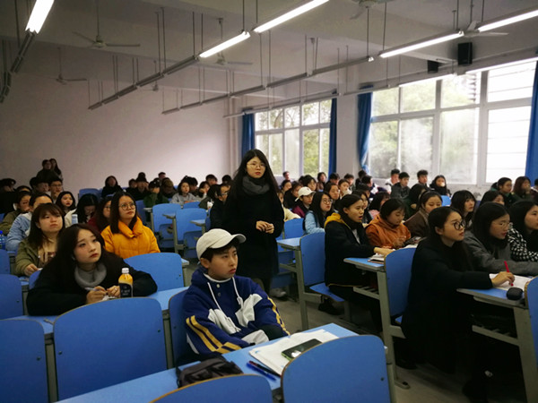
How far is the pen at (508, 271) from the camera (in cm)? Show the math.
Edge pixels: (505, 260), (512, 286)
True size across the line of sight: about 15.9 cm
Apparent size = sqrt((512 - 505)^2 + (286 - 260)^2) = 27 px
Focal length: about 420 px
Distance from the camera = focal length * true size / apparent size = 420 * 15.9 / 27 = 247.3 cm
